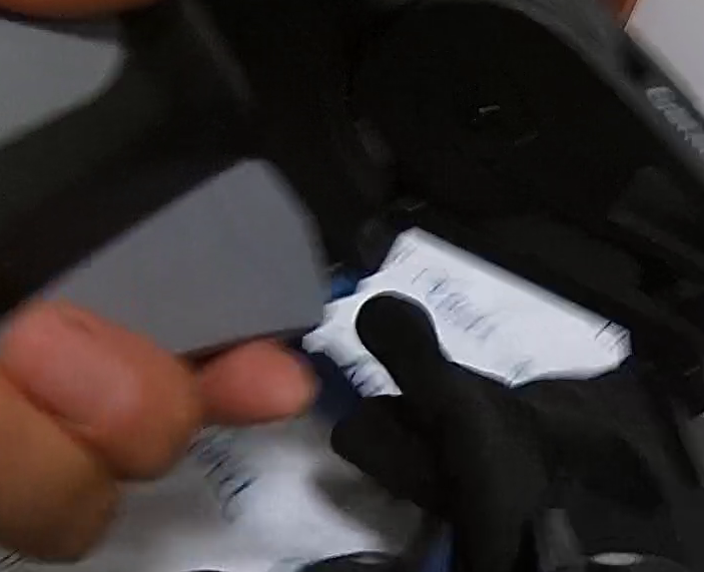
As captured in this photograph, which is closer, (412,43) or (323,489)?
(412,43)

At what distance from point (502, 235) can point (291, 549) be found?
109 millimetres

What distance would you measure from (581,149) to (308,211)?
0.050 meters

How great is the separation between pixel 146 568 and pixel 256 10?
0.131 metres

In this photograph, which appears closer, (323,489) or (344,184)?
(344,184)

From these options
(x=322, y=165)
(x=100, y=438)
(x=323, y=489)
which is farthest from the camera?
(x=323, y=489)

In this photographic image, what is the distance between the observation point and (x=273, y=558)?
0.183 m

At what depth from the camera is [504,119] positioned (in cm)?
10.5

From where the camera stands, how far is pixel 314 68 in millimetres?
113

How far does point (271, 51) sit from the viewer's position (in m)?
0.114

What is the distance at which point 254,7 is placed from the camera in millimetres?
111

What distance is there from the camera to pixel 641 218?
4.31 inches

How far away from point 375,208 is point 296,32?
0.033 metres

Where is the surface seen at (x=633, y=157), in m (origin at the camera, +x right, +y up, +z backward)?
(0.040, 0.019, -0.102)

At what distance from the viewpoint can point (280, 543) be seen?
18.8cm

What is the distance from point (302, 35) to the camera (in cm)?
11.0

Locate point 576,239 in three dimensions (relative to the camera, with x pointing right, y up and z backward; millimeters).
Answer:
(36, 8, -117)
